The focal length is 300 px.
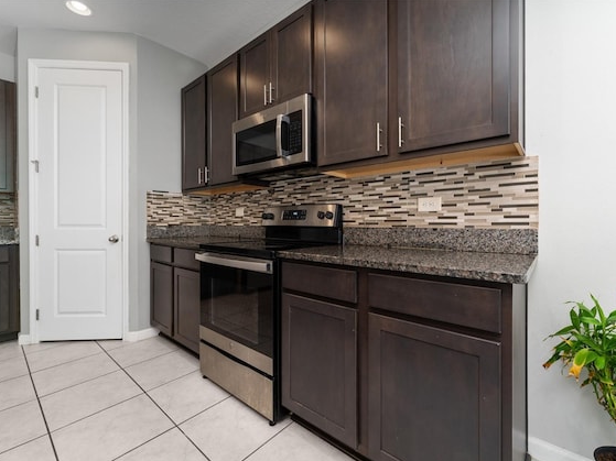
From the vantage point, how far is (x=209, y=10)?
2.32 meters

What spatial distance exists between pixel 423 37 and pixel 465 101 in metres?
0.36

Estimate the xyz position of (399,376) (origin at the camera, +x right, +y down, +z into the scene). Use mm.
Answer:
(346, 555, 1137)

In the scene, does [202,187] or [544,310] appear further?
[202,187]

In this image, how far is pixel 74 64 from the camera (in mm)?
2628

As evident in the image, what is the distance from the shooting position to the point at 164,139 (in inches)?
115

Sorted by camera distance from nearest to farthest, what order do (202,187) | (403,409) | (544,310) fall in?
(403,409) → (544,310) → (202,187)

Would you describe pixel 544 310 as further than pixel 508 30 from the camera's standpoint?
Yes

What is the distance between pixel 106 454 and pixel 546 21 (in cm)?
274

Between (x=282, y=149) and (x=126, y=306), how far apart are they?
6.75 ft

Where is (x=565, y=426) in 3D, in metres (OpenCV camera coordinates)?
(1.10, 0.84, 1.28)

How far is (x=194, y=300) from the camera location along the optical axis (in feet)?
7.36

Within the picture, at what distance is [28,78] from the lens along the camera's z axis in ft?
8.45

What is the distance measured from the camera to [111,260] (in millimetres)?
2686

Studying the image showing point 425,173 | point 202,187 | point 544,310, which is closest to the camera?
point 544,310

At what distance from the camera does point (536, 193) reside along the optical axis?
134 centimetres

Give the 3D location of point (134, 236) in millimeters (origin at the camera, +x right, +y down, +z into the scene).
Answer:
(-1557, 50, 2715)

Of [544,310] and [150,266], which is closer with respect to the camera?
[544,310]

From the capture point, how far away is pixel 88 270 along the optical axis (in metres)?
2.66

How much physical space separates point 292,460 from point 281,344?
49cm

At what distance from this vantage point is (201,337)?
6.74 feet

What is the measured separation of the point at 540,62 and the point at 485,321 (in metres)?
1.20

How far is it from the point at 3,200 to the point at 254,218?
2505mm
